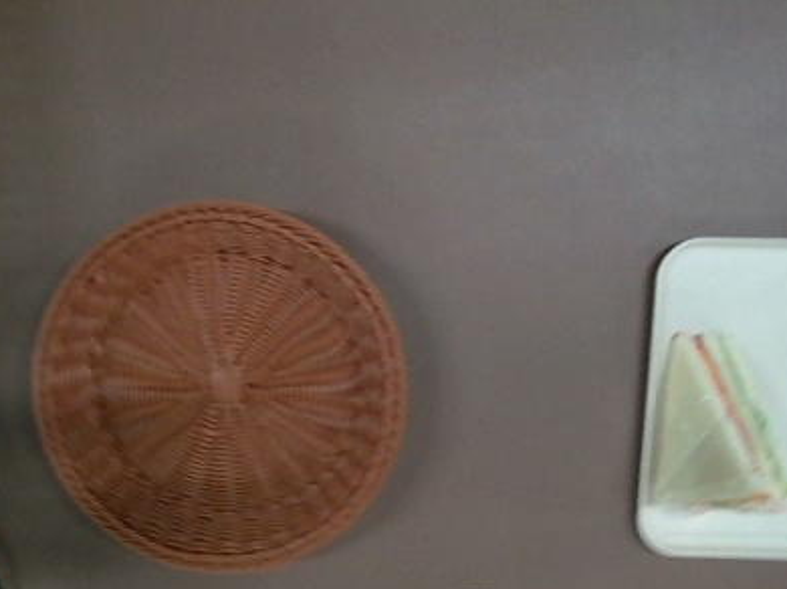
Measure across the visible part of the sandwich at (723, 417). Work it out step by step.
Real span: about 14.6 cm
Edge pixels: (723, 335), (723, 509)
Span in pixels = 509 - 335 = 174 px
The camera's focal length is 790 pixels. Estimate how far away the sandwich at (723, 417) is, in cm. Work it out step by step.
Depth = focal length * real span / span in pixels = 790 * 14.6 / 174 = 66.3 cm
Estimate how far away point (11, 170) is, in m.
0.648
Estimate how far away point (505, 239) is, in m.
0.634
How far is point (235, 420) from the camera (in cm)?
65.6
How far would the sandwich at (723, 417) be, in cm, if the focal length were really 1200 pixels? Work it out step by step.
Depth = focal length * real span / span in pixels = 1200 * 14.6 / 174 = 100.7 cm
